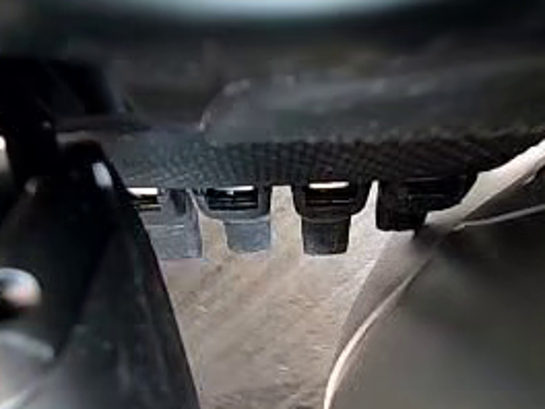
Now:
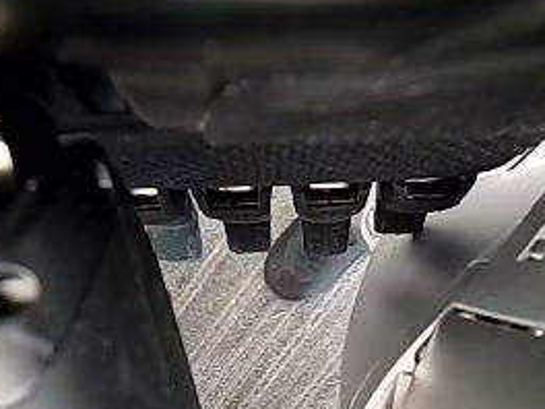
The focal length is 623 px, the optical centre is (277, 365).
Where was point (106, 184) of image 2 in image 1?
on the gripper
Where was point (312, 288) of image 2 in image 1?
hidden
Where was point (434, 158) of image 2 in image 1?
on the gripper
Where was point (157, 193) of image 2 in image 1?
on the gripper
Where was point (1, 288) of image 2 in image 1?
on the gripper
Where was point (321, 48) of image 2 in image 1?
on the gripper
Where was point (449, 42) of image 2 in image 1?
on the gripper
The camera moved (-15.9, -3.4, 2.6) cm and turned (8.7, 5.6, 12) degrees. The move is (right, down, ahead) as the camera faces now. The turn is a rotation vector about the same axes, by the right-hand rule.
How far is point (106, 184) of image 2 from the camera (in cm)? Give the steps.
Match in image 1: it moves with the camera, so can't triangulate
Estimated depth: about 5.9 cm
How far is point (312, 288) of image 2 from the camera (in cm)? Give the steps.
Match in image 1: hidden, so can't triangulate
Estimated depth: about 59.9 cm
